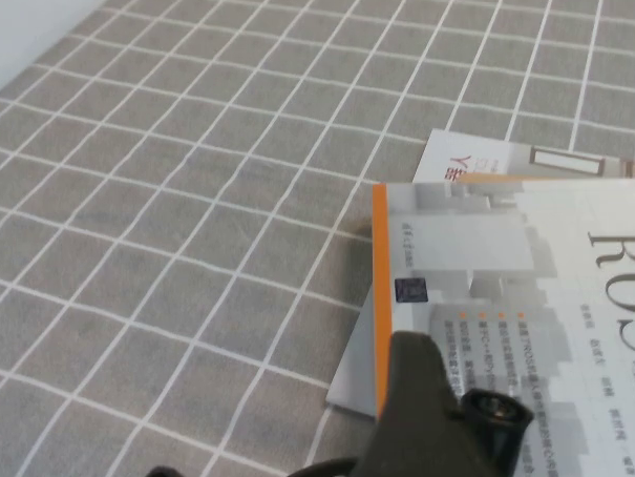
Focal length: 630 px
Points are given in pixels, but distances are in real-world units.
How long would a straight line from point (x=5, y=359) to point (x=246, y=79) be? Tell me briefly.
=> Looks like 0.262 m.
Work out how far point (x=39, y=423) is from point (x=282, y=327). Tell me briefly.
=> Best guess: 0.122 m.
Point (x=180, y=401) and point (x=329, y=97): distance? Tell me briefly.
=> Looks like 0.248 m.
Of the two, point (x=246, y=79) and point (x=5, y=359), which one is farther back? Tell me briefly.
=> point (x=246, y=79)
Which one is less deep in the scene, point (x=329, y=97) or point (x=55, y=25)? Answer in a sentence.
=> Point (x=329, y=97) is the nearer one.
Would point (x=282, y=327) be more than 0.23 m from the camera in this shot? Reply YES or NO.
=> YES
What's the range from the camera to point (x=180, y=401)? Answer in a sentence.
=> I'd say 0.297 m.
